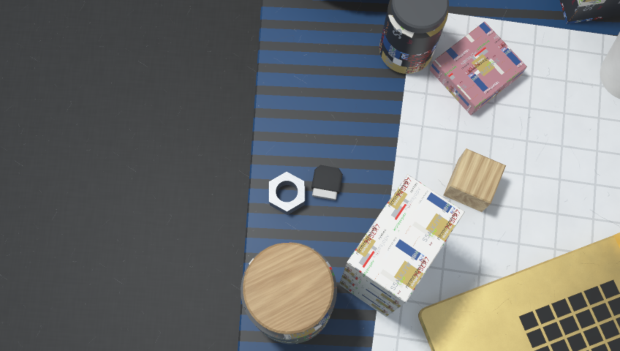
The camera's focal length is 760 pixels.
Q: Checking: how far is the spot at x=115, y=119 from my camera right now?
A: ~151.4 cm
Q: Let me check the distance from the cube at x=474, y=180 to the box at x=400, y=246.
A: ~18.0 cm
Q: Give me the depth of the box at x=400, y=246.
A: ~66.6 cm
